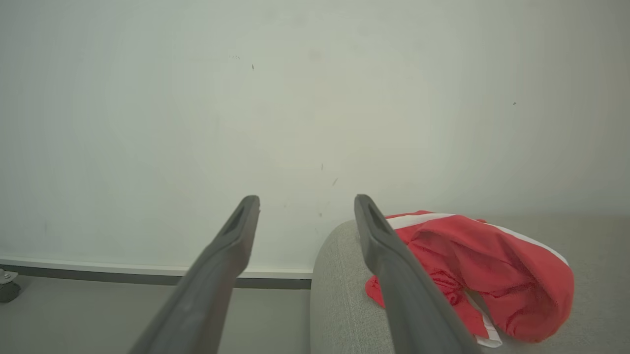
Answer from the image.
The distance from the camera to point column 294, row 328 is 59.5 centimeters.
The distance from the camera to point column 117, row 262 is 66.8 centimeters.
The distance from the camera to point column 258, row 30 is 44.3 centimeters.
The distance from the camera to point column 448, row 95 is 48.8 centimeters.
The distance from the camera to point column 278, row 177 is 56.2 centimeters.
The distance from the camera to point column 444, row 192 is 57.5 centimeters.
